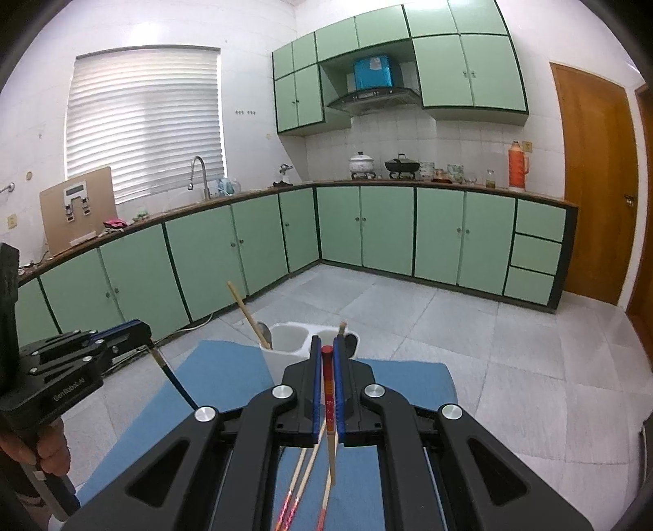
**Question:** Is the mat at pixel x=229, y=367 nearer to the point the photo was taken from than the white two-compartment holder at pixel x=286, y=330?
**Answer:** no

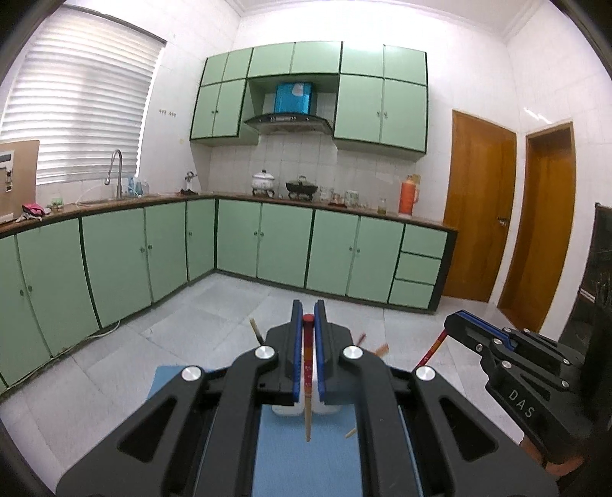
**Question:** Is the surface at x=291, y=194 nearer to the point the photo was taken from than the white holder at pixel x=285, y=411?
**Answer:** no

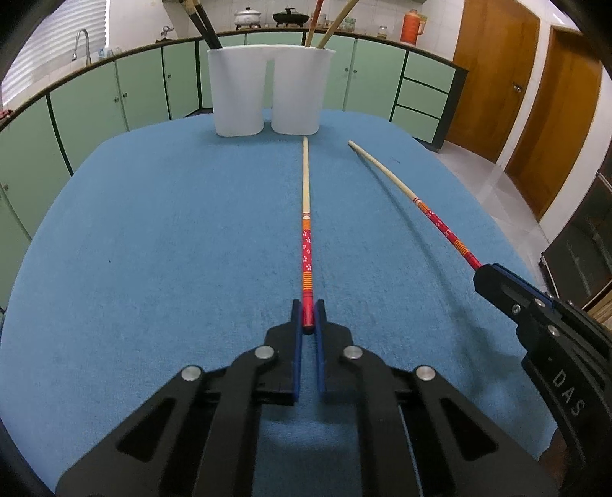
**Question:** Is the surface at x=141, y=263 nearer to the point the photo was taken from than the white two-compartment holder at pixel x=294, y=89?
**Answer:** yes

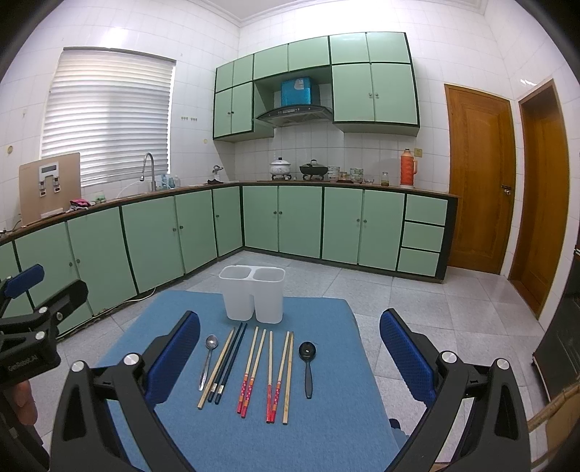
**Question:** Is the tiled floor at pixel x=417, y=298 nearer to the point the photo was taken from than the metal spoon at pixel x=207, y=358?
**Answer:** no

